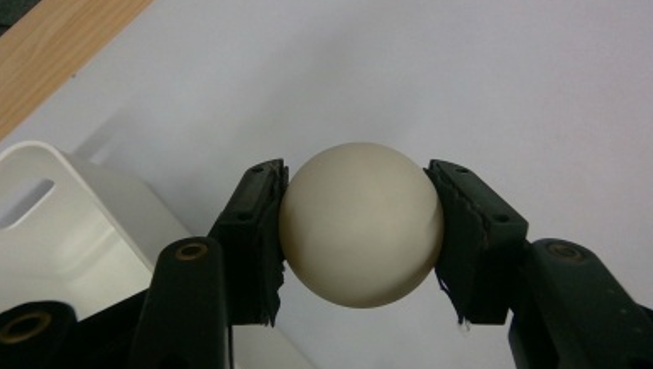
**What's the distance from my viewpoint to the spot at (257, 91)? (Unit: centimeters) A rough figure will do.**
Approx. 27cm.

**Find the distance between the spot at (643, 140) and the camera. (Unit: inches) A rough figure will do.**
Approx. 10in.

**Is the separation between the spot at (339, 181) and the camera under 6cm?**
No.

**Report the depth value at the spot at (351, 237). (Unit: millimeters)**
Approx. 81mm.

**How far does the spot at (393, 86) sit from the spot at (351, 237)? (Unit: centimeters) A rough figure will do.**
Approx. 21cm.

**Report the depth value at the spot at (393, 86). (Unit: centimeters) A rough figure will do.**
Approx. 27cm.

